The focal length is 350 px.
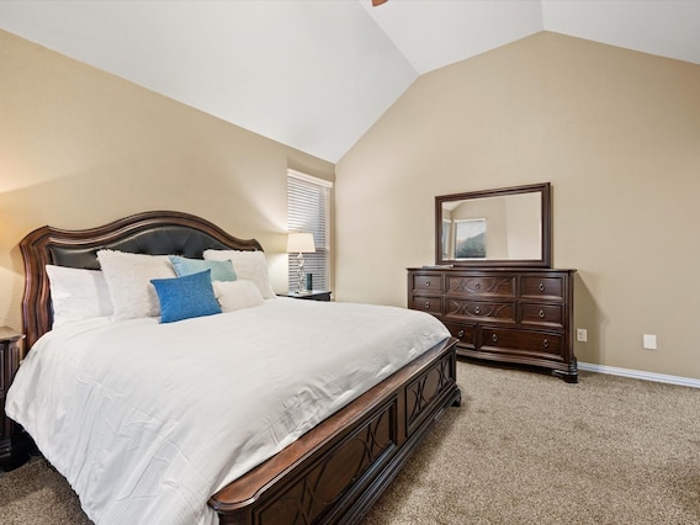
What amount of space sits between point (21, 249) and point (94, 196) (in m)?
0.60

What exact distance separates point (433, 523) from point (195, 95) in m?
3.61

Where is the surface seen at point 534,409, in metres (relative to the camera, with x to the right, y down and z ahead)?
(1.34, 1.07, 2.52)

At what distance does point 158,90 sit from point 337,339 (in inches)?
109

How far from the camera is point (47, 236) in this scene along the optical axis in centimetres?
235

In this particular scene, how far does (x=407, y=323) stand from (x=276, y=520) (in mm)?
1324

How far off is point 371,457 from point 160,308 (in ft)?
5.30

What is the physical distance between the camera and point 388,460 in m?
1.65

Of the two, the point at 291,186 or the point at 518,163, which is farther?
the point at 291,186

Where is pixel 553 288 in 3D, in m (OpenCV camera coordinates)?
(1.88, 0.24, 3.20)

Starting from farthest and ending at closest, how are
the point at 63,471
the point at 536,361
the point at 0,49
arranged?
1. the point at 536,361
2. the point at 0,49
3. the point at 63,471

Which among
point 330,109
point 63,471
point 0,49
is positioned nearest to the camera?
point 63,471

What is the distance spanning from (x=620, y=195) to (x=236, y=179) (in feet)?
12.4

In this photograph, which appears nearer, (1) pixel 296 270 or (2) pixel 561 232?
(2) pixel 561 232

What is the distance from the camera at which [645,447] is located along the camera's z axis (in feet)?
6.56

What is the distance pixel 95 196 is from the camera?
2655 millimetres

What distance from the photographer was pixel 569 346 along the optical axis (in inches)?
122

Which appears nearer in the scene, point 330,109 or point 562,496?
point 562,496

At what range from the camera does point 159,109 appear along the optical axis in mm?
3032

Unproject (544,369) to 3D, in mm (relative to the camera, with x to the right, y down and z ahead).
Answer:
(1862, 1023, 3322)

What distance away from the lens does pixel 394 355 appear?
1.87 metres

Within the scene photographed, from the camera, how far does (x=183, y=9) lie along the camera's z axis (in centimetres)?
251

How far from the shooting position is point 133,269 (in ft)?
7.77
